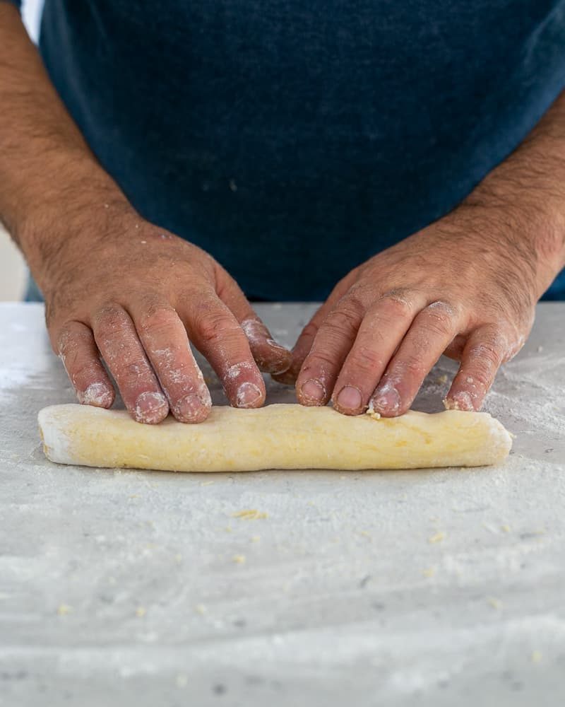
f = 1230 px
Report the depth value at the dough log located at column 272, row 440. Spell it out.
Seventy-nine centimetres.
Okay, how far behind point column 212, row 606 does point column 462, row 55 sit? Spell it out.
Thirty-seven centimetres.
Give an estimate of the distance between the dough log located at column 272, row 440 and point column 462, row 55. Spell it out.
Forty-two centimetres.
